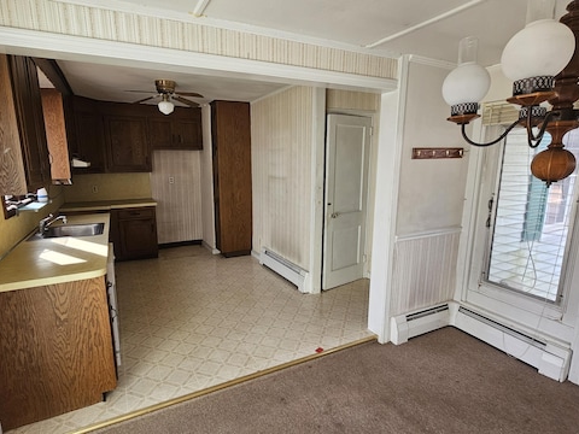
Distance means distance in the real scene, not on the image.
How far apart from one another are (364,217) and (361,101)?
140 cm

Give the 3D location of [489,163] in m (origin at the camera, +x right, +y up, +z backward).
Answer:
(1.70, 0.46, -2.83)

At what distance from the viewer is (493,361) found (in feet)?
8.42

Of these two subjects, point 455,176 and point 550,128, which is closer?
point 550,128

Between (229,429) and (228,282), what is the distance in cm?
222

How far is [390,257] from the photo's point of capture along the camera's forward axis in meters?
2.65

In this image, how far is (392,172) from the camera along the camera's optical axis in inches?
101

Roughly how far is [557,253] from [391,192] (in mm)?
1258

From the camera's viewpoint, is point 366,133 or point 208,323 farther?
point 366,133

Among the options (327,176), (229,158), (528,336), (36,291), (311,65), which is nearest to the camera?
(36,291)

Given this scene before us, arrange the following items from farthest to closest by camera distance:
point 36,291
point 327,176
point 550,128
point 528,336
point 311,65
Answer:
point 327,176
point 528,336
point 311,65
point 36,291
point 550,128

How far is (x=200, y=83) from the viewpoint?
3.42 metres

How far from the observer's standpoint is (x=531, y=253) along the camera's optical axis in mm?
2638

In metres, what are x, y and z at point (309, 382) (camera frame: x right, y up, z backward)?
(0.13, -1.18, -2.22)

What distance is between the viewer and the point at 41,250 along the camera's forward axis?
7.27ft

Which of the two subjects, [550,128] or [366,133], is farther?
[366,133]

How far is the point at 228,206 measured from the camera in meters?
4.75

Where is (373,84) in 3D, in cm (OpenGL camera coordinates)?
(60, 97, -234)

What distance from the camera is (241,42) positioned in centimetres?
179

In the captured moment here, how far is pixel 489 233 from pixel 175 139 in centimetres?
438

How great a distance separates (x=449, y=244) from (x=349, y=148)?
148 cm

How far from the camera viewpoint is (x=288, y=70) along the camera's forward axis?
195 cm

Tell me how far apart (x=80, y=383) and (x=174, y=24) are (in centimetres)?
220
